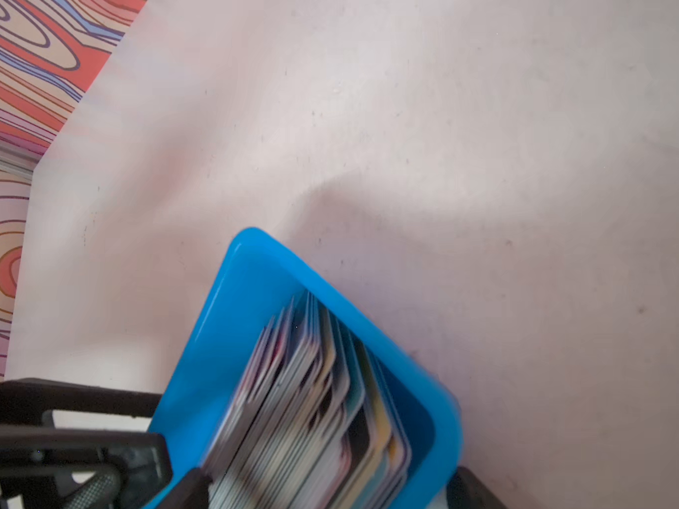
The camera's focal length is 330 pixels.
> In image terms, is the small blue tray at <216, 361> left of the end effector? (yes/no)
yes
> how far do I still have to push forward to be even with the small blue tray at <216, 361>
around 2.2 inches
